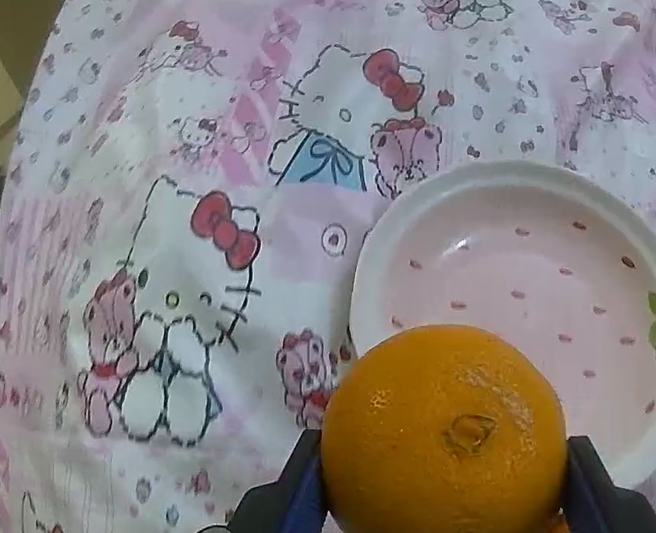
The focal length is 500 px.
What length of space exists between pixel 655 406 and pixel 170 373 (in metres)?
0.253

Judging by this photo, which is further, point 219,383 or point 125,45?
point 125,45

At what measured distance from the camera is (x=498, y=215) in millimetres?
281

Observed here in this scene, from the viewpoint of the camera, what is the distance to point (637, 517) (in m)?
0.067

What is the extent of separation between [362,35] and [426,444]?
13.06 inches

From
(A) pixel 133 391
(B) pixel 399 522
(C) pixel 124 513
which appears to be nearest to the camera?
(B) pixel 399 522

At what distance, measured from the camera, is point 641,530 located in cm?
6.3

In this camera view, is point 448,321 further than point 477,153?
No

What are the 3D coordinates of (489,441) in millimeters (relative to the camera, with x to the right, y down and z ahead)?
(31, 34, 89)

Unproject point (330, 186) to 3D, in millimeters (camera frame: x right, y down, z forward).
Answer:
(1, -45, 280)

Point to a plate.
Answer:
(633, 456)

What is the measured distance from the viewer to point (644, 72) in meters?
0.340

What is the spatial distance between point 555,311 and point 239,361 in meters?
0.176

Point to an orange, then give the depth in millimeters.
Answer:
[443,459], 88 millimeters

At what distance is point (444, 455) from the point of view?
88 mm

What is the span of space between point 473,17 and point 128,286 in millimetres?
324

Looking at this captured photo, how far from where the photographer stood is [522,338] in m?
0.254

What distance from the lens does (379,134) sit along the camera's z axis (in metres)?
0.302

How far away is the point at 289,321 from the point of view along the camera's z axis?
0.241 m
